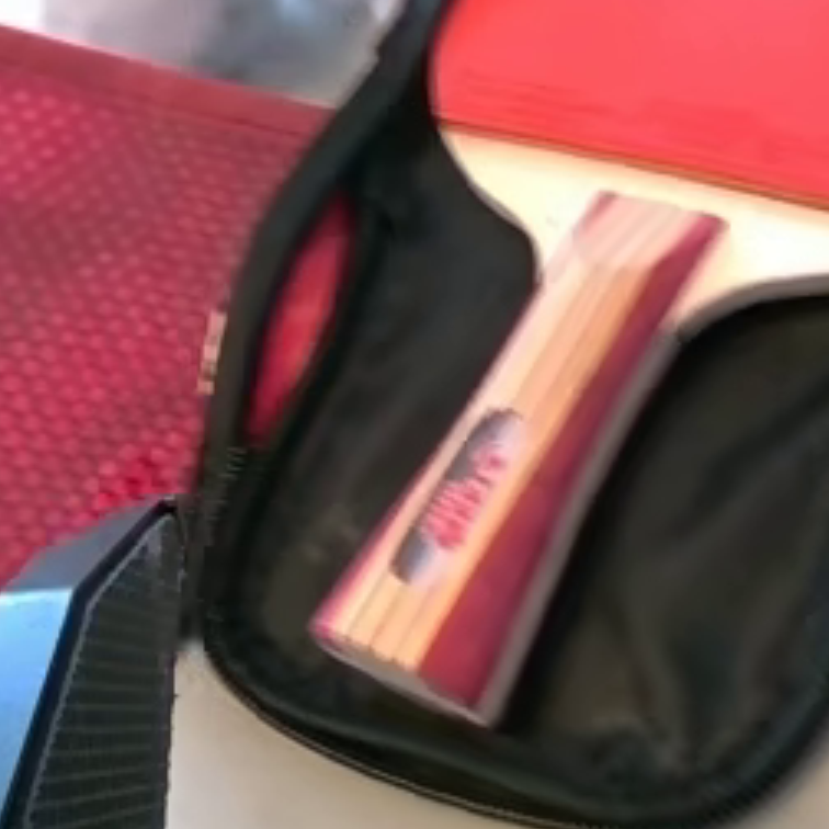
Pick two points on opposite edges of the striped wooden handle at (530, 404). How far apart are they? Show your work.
Actual size ≈ 9.7 cm
Endpoints: (397, 685), (629, 198)
Size in pixels = √((629 − 397)² + (685 − 198)²) = 539 px
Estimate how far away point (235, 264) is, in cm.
27.0
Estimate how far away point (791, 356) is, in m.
0.225
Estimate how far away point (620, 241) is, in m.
0.232
